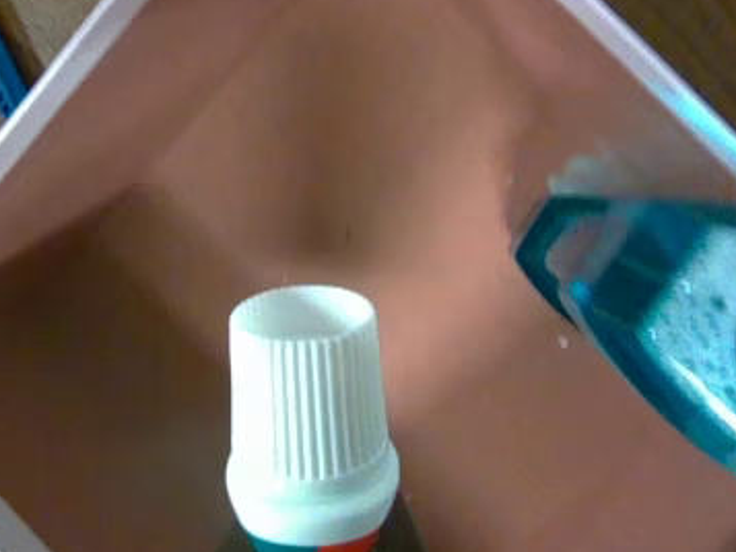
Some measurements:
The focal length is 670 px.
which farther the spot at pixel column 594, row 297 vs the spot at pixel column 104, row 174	The spot at pixel column 104, row 174
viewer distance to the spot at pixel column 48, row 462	7.9 inches
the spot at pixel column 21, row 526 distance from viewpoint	6.9 inches
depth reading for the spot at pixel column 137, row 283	9.7 inches
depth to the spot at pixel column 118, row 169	9.0 inches
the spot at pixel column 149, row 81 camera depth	7.4 inches
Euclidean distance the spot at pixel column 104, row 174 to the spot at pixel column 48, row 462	3.8 inches
